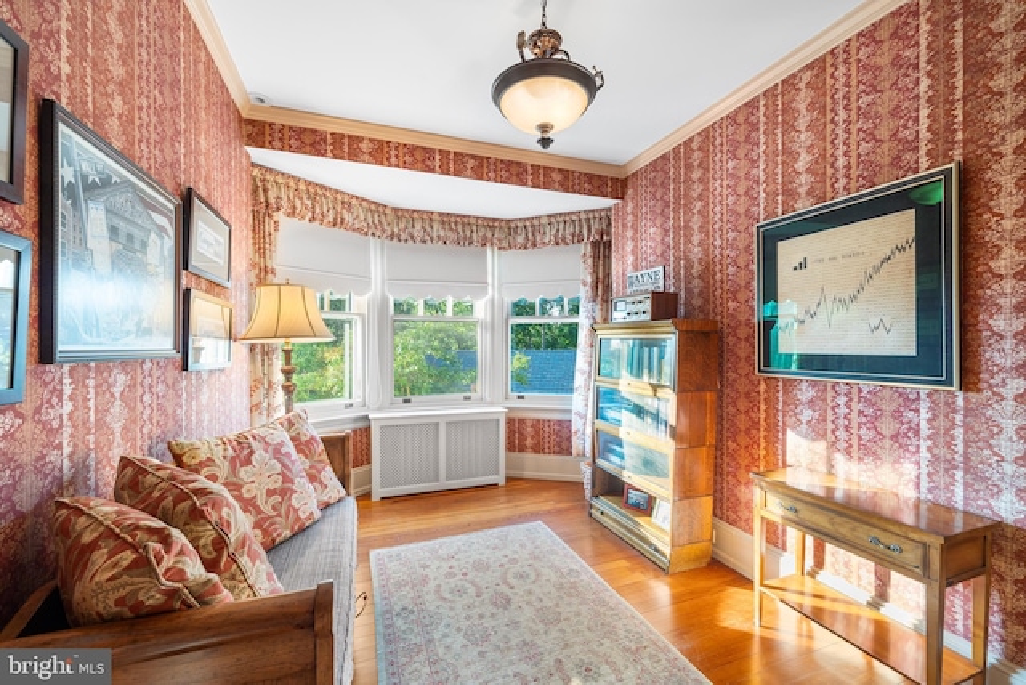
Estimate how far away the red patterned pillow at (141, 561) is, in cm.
86.1
